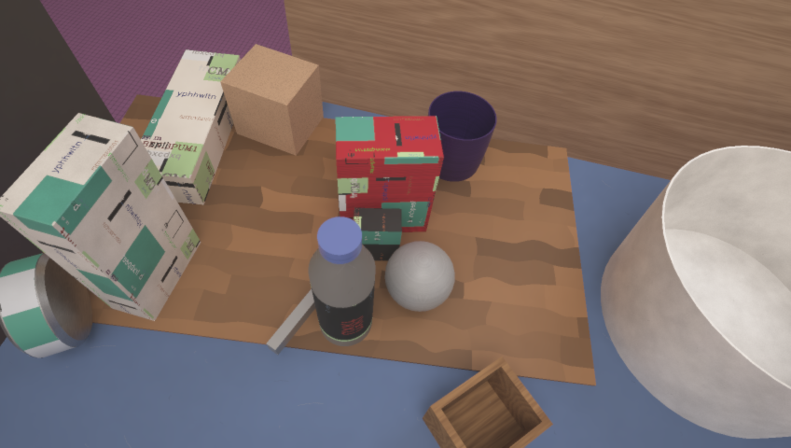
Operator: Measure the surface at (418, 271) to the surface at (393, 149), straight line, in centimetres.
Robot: 11 cm.
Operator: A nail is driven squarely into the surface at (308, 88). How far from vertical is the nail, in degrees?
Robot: 89 degrees.
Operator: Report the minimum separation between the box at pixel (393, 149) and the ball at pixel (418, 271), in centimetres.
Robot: 4 cm.
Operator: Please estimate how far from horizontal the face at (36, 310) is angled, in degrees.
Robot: 35 degrees.
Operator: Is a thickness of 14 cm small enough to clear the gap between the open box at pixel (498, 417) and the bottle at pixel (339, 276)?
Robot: Nope.
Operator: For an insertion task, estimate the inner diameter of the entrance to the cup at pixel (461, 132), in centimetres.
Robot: 7 cm.
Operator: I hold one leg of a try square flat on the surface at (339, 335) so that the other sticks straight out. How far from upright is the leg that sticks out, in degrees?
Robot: 90 degrees.
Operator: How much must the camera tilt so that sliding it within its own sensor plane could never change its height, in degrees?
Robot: 32 degrees.
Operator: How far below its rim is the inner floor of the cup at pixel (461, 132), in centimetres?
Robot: 7 cm.
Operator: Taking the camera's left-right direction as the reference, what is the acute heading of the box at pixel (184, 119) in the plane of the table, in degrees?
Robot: 86 degrees.
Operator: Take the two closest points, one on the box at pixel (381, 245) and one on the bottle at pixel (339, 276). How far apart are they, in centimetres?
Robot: 4 cm.
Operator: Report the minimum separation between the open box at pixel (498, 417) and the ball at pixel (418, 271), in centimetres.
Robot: 7 cm.
